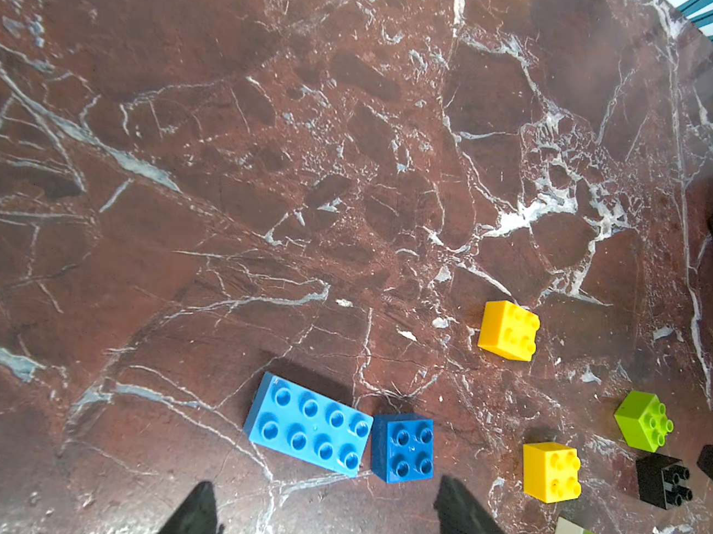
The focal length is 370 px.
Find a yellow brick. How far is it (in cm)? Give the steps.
Pixel: (550, 460)
Opposite edges: (524, 472), (577, 472)
Apparent span = 577 - 524 = 53 px
Actual span ~ 3.6 cm
Distance from the camera = focal length * actual span / apparent span = 370 * 3.6 / 53 = 25.1 cm
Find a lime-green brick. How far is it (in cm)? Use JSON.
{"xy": [641, 419], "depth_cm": 29.9}
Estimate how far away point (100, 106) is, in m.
0.186
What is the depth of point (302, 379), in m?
0.214
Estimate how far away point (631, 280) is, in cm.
34.0
